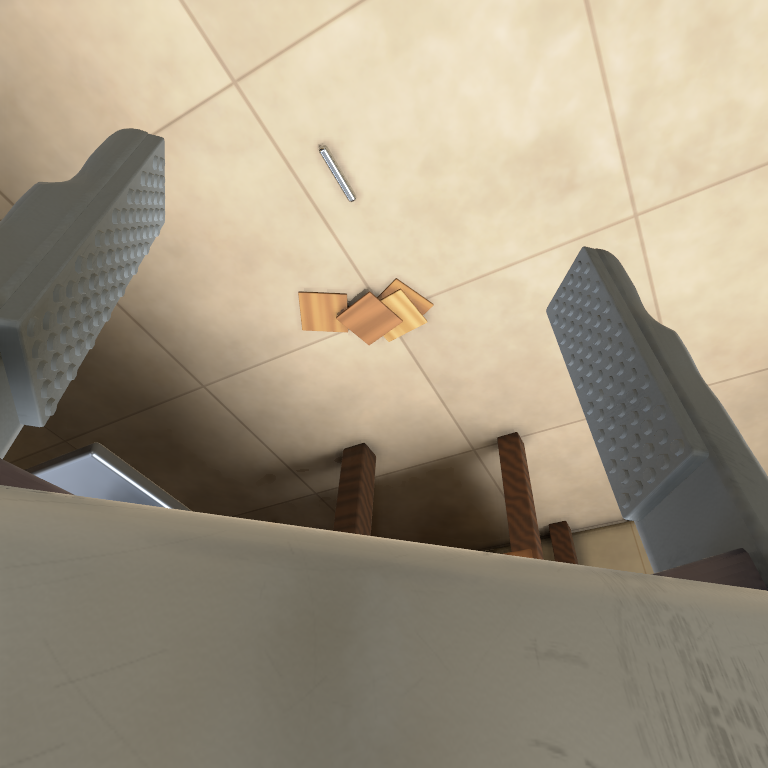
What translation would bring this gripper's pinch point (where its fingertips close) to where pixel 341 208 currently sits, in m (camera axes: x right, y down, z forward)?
(-0.075, -0.277, 0.845)

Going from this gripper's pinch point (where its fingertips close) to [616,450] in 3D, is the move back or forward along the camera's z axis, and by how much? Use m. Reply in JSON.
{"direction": "back", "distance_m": 0.027}

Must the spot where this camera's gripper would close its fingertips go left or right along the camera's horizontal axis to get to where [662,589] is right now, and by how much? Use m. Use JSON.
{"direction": "right", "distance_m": 0.030}

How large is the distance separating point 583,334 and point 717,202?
3.321ft

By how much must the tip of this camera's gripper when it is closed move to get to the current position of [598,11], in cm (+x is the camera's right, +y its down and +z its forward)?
(29.9, -47.8, 62.0)

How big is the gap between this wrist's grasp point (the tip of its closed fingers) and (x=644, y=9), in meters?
0.86

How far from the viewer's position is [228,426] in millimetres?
1433

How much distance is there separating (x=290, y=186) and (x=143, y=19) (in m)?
0.31

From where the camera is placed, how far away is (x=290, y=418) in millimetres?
1399

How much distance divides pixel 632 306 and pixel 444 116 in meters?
0.85

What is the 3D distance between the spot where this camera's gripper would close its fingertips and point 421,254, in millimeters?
930

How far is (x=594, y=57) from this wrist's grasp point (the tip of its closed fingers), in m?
0.85

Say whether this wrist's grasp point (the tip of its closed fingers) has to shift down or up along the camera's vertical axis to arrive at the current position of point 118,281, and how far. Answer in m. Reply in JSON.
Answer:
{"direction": "down", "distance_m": 0.018}

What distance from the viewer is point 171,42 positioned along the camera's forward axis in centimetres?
81.2

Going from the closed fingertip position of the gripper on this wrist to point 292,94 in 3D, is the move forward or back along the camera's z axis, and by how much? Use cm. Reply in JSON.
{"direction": "forward", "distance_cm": 71.4}

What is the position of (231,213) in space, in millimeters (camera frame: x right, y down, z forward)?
(-279, -312, 1003)

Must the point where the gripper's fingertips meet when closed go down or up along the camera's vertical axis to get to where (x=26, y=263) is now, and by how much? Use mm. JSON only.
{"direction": "down", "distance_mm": 21}

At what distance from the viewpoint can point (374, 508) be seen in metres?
1.68

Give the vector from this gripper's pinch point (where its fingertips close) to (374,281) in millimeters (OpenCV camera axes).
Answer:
(-17, -166, 952)

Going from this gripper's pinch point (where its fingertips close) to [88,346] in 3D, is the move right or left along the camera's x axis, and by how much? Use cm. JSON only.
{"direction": "left", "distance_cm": 5.2}
